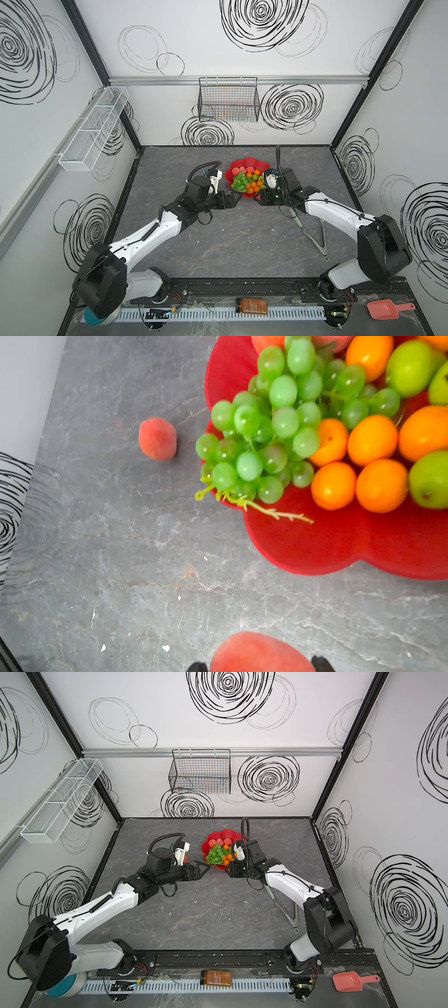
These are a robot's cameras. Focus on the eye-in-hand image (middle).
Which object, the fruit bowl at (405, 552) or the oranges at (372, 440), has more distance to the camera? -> the oranges
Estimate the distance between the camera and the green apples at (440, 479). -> ~5 in
